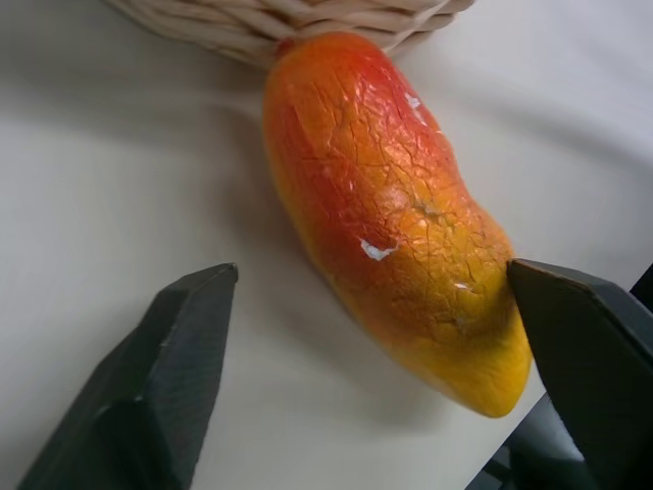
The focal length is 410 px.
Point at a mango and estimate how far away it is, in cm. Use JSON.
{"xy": [393, 215], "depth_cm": 8.9}
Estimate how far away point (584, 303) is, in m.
0.07
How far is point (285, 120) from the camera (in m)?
0.09
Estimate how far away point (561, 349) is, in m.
0.08
